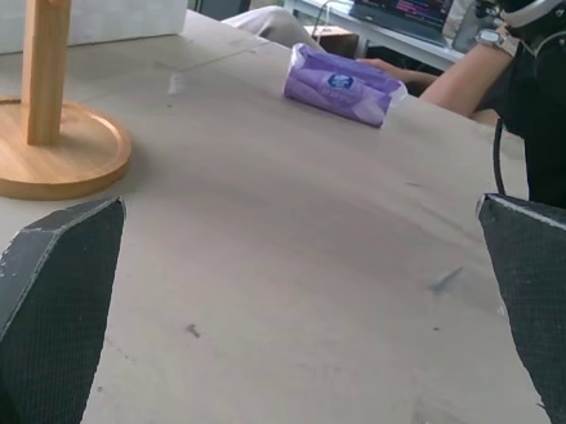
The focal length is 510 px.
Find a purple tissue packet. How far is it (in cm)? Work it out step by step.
Position in the image: (338, 84)
Endpoints: (336, 112), (353, 61)
Size in pixels = sqrt((353 - 336)^2 + (112 - 61)^2) = 54 px
Actual size: about 6.1 cm
Depth = focal length * actual size / size in pixels = 510 * 6.1 / 54 = 57.6 cm
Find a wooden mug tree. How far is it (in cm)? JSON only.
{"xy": [34, 144], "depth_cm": 33.8}
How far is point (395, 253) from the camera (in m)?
0.36
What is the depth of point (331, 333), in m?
0.27
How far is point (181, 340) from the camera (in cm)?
24.5
